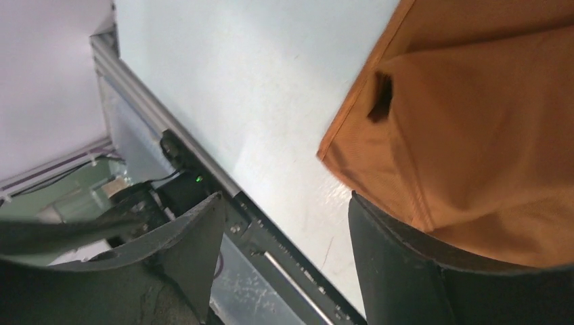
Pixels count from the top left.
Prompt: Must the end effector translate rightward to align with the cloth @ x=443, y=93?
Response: Yes.

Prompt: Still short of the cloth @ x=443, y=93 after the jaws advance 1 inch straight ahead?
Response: Yes.

